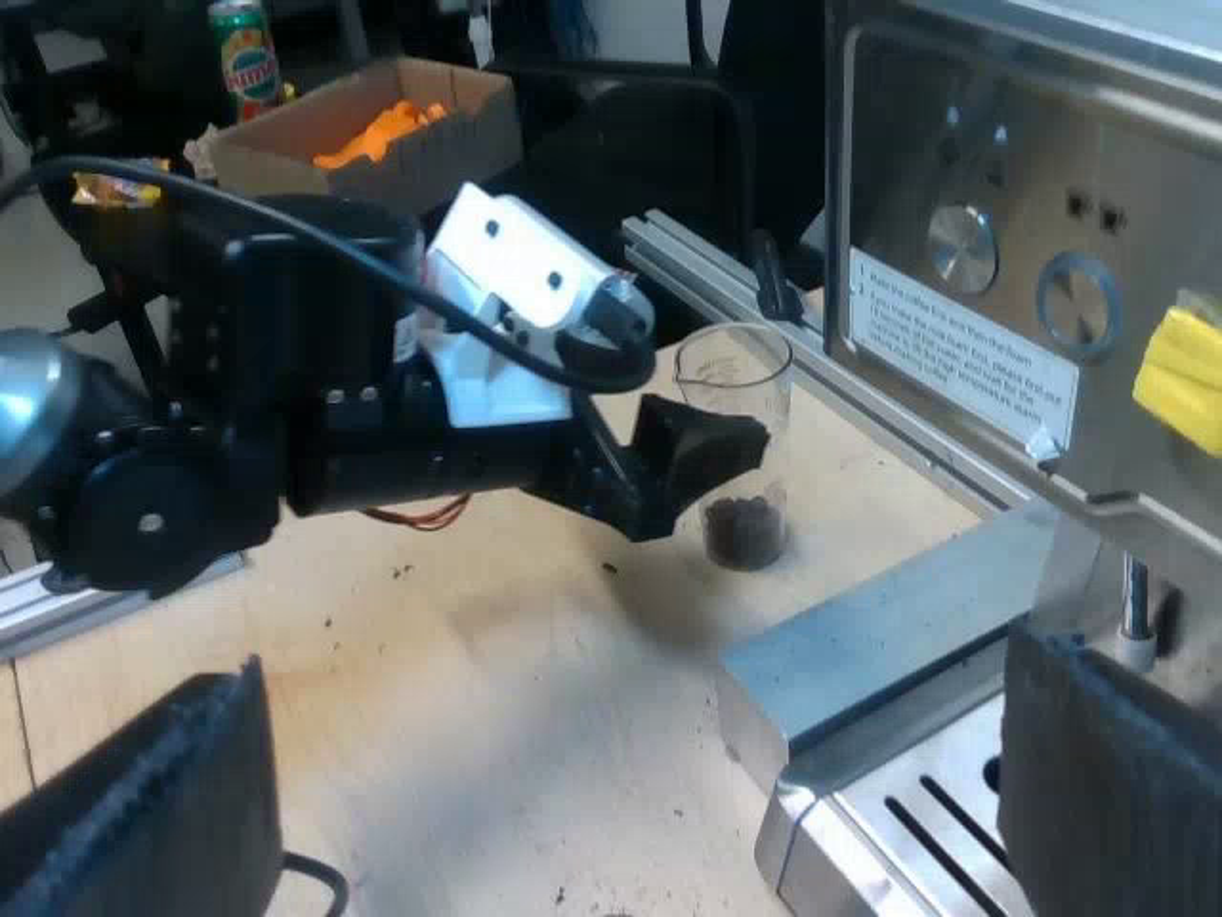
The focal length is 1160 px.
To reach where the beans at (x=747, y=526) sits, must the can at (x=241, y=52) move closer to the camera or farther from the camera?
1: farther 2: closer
2
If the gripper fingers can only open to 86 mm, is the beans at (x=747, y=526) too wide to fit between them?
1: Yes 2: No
2
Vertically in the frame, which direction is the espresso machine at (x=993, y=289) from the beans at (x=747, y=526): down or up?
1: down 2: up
2
